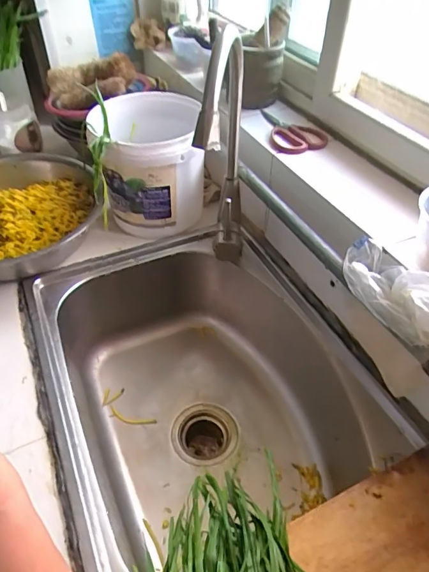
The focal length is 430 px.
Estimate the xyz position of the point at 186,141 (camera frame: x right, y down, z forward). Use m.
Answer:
(-0.044, -0.222, 0.655)

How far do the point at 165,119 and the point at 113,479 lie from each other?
61.3 centimetres

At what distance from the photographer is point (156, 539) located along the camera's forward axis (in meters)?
0.596

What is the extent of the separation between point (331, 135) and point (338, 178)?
4.17 inches

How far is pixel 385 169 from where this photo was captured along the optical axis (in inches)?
24.54

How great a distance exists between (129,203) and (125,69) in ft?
1.069

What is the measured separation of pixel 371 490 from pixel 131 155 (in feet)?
1.821

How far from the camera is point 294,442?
704mm

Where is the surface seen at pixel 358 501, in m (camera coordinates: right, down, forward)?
(0.150, 0.224, 0.443)

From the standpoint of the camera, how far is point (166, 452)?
706mm

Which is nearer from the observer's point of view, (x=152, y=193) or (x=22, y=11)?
(x=152, y=193)

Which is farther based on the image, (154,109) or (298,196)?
(154,109)

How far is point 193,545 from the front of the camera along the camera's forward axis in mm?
407

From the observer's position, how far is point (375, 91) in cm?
63.1

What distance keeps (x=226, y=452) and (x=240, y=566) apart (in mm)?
311

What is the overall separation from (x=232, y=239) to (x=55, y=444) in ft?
1.258

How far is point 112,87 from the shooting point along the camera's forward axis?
90.2 centimetres

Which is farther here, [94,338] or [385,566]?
[94,338]

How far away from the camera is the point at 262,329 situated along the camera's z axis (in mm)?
790

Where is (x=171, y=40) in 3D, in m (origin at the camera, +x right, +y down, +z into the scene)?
(-0.092, -0.523, 0.907)

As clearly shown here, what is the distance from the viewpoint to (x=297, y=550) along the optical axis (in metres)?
0.410

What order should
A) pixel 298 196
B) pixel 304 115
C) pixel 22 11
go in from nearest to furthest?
1. pixel 298 196
2. pixel 304 115
3. pixel 22 11

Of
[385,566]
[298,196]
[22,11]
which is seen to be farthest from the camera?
[22,11]
